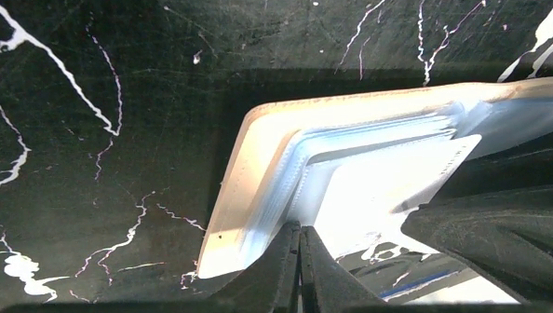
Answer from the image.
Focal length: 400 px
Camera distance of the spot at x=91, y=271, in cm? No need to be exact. 14
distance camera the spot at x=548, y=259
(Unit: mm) 132
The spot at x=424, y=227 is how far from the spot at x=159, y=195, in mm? 99
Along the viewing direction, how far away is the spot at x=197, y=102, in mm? 98
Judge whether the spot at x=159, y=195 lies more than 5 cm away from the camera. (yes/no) yes
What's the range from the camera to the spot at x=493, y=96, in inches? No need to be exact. 5
